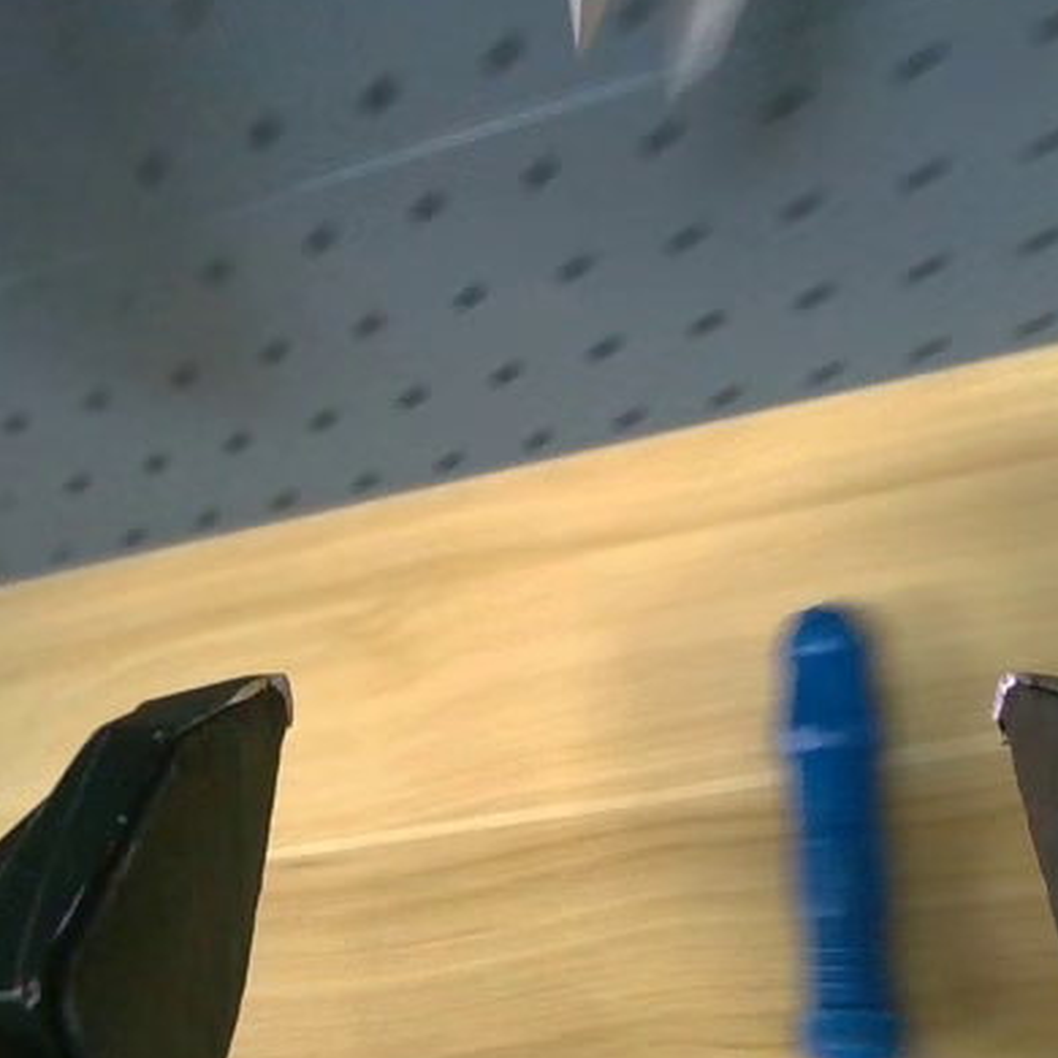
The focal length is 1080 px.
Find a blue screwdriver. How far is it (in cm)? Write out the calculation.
Location: (853, 1034)
Edge pixels: (800, 904), (884, 898)
Size in pixels = sqrt((884 - 800)**2 + (904 - 898)**2) = 84 px
True size ~ 1.5 cm
Distance = focal length * true size / size in pixels = 1080 * 1.5 / 84 = 19.3 cm
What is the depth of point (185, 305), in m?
0.246
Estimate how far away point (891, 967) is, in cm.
18.2
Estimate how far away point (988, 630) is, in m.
0.216
